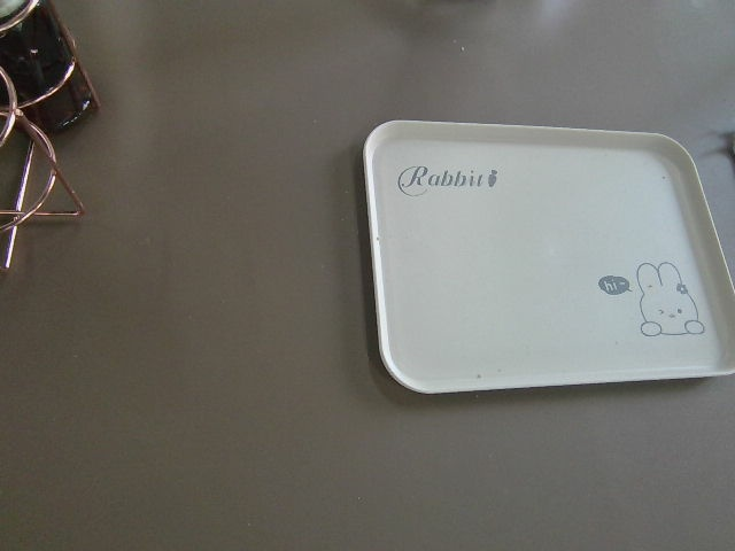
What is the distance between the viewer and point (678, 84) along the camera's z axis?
53.1cm

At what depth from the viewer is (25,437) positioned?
32.2cm

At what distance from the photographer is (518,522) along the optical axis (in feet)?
1.182

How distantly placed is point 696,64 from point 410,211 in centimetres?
36.8

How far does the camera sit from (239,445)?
343mm

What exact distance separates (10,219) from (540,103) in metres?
0.437

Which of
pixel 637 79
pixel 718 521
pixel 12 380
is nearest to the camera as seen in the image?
pixel 12 380

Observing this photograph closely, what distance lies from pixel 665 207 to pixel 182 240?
41.0 cm

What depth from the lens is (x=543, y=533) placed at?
0.361 m

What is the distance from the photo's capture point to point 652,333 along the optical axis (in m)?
0.428

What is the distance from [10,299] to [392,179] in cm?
28.2

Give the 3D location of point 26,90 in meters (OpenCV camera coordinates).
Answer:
(-0.214, -0.118, 0.333)

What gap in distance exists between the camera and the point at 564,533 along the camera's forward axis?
36.4 centimetres

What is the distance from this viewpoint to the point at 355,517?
0.342m

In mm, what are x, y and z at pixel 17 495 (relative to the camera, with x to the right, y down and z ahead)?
(-206, 127, 312)

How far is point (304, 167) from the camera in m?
0.420

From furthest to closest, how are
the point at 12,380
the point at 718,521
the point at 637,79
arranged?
the point at 637,79 > the point at 718,521 > the point at 12,380

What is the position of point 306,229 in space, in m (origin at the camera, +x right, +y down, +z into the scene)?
(-0.047, -0.037, 0.403)

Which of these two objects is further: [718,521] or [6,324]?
[718,521]

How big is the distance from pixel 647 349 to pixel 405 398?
20.2cm

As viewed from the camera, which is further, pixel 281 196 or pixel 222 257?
pixel 281 196

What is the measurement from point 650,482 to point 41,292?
1.459ft

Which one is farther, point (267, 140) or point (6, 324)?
point (267, 140)
